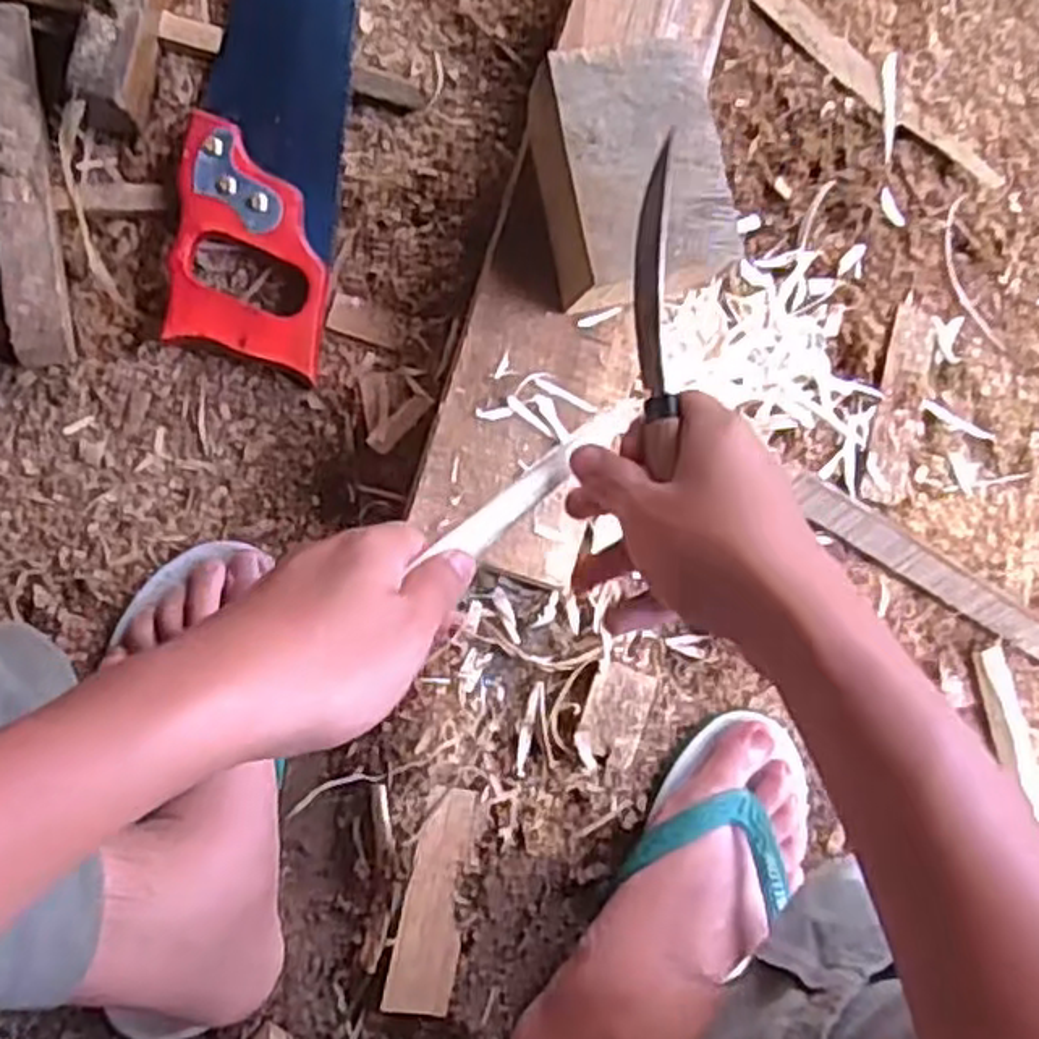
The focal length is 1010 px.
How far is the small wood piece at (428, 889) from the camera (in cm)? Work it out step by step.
Opposite edges: (462, 789), (413, 1016)
True span: about 13.4 cm
Span in pixels = sqrt((462 - 413)^2 + (1016 - 789)^2) = 232 px
Depth = focal length * true span / span in pixels = 1010 * 13.4 / 232 = 58.3 cm
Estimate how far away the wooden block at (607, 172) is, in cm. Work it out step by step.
Opposite edges: (572, 50), (626, 304)
True span: about 14.0 cm
Span in pixels = sqrt((626 - 572)^2 + (304 - 50)^2) = 260 px
Depth = focal length * true span / span in pixels = 1010 * 14.0 / 260 = 54.4 cm
